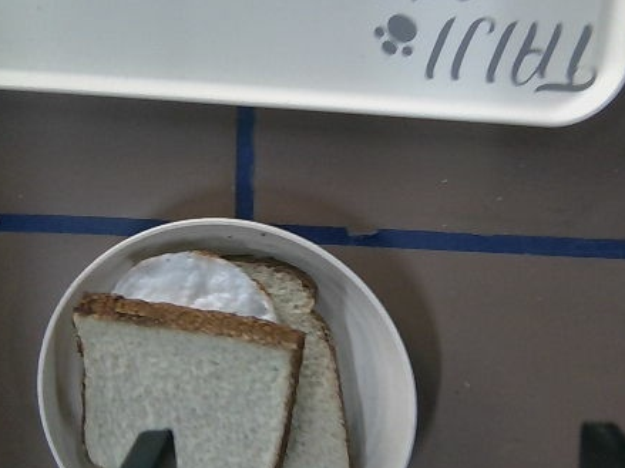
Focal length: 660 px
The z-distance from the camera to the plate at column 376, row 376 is 34.0cm.
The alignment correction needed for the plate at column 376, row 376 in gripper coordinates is 1.4cm to the right and 5.1cm down.
